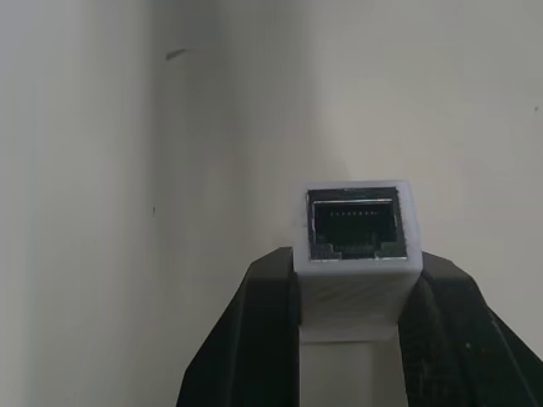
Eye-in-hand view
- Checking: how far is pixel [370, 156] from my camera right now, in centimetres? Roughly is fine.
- Approximately 12 centimetres.
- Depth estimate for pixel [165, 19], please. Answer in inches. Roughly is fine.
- Approximately 6 inches.
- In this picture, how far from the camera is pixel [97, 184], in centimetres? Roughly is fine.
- Approximately 13 centimetres.
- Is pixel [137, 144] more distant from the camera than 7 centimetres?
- Yes.
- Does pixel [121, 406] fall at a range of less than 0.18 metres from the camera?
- Yes.
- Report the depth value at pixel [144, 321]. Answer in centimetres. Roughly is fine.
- Approximately 11 centimetres.
